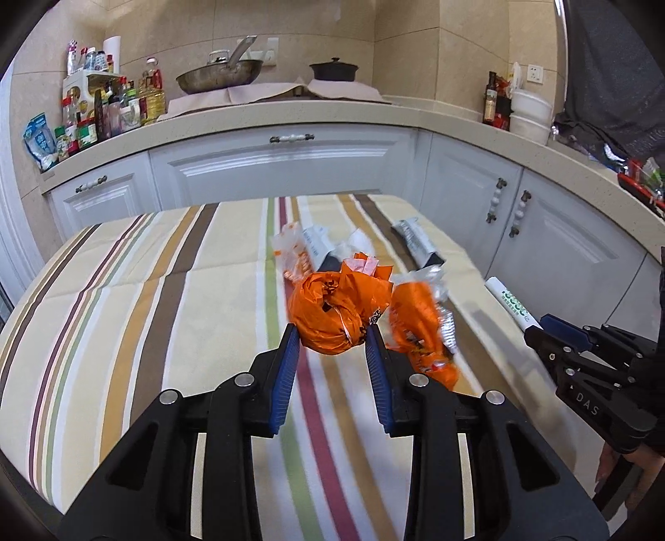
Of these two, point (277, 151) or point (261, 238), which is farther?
point (277, 151)

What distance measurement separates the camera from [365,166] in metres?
0.740

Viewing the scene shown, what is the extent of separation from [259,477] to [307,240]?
22.4 centimetres

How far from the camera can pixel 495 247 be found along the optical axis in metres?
0.559

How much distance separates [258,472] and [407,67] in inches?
47.78

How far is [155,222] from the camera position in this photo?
38.8 centimetres

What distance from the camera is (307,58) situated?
88.7 centimetres

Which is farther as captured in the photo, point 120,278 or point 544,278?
point 544,278

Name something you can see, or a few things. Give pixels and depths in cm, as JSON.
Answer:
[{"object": "striped tablecloth", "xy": [166, 291], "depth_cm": 24.5}, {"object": "crumpled orange plastic bag", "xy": [337, 310], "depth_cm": 11.3}]

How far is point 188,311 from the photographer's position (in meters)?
0.227

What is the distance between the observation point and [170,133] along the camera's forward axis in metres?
0.471

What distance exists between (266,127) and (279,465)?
67.2 cm

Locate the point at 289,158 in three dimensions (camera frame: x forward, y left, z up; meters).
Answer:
(0.645, 0.121, 0.299)

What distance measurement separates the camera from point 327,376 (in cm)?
18.3

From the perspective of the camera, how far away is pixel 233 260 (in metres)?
0.297

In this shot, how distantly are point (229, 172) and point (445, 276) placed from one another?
58.2 cm

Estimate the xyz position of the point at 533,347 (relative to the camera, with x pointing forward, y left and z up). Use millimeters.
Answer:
(153, -160, -62)

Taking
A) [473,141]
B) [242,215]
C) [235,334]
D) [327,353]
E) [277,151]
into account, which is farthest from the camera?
[277,151]
